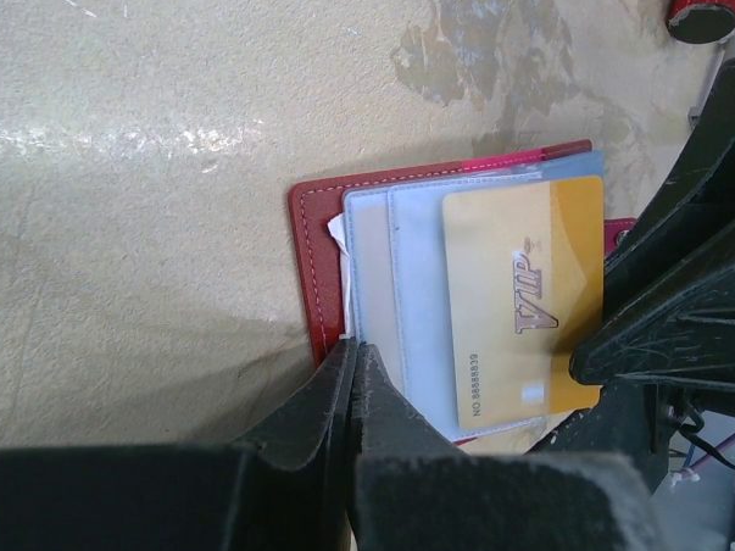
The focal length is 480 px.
Q1. How far off is the gold-orange card located at column 521, row 295 from whoever took this picture?
(A) 0.155 metres
(B) 0.062 metres
(C) 0.098 metres
A1. A

Q2. Please tell me the depth of the spot at pixel column 450, row 11 as seen from the camera.
(A) 0.509 metres
(B) 0.294 metres
(C) 0.098 metres
(D) 0.170 metres
A2. D

Q3. Along the viewing direction, how far away is the spot at pixel column 606, row 260?
(A) 0.319 metres
(B) 1.213 metres
(C) 0.622 metres
(D) 0.163 metres
A3. D

Q4. Work out how much farther the card holder located at column 311, row 252 lies from the camera than the spot at pixel column 28, row 504 does.
(A) 0.205 metres
(B) 0.393 metres
(C) 0.056 metres
(D) 0.107 metres
A4. D

Q5. Camera-to-spot at pixel column 684, row 322 range?
(A) 0.452 metres
(B) 0.143 metres
(C) 0.803 metres
(D) 0.255 metres
A5. B

Q6. Which sits further from the lens, the spot at pixel column 511, row 346 or the spot at pixel column 640, row 388?
(A) the spot at pixel column 640, row 388
(B) the spot at pixel column 511, row 346
A6. A

